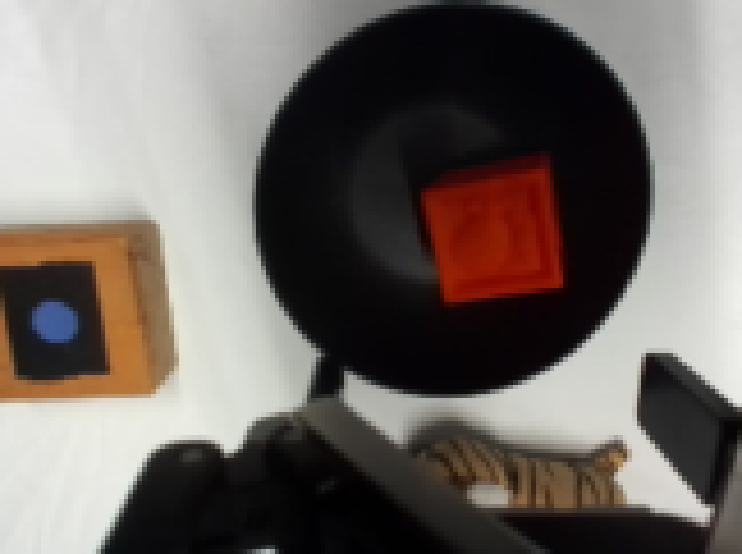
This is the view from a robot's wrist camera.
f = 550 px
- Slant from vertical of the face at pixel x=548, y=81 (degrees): 23°
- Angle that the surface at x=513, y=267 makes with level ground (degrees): 4°
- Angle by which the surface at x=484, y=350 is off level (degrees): 67°
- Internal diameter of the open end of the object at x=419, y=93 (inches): 6 inches
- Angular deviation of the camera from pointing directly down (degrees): 13°
